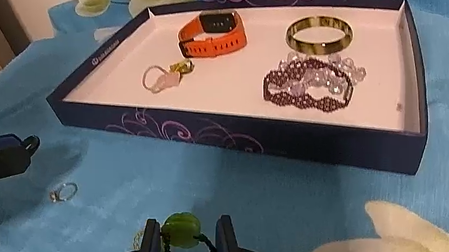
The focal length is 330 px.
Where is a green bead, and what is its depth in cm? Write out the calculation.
Position in the image: (182, 228)
Opposite edges: (180, 212), (180, 247)
Apparent size = 247 - 212 = 35 px
True size: about 1.4 cm
Depth = focal length * true size / apparent size = 330 * 1.4 / 35 = 13.2 cm
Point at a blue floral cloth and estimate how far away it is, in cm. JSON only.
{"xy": [446, 230], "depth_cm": 12.3}
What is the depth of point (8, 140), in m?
0.200
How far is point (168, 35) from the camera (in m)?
0.367
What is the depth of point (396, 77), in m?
0.210
